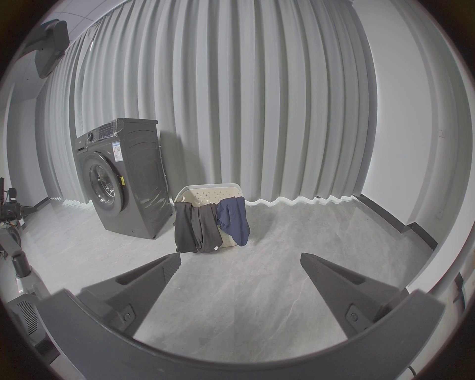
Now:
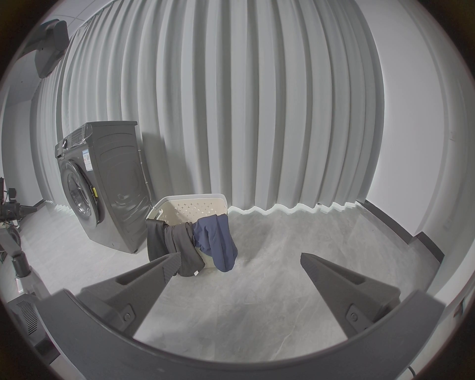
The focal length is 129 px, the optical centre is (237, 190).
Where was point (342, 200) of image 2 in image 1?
[339, 193]
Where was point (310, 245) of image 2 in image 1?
[310, 229]
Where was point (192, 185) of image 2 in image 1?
[205, 179]
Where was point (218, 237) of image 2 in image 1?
[237, 214]
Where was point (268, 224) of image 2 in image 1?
[272, 213]
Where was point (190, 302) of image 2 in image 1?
[209, 275]
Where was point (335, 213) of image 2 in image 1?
[332, 205]
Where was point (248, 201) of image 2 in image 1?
[254, 194]
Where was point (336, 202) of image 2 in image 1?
[333, 195]
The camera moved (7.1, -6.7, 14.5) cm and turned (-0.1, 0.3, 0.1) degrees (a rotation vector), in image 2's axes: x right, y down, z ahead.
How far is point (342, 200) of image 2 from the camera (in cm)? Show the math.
Match in image 1: (339, 193)
Lens distortion: too large to triangulate
Depth by eye ≈ 110.4 cm
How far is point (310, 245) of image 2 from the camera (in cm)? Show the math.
Match in image 1: (310, 229)
Lens distortion: too large to triangulate
Depth by eye ≈ 76.6 cm
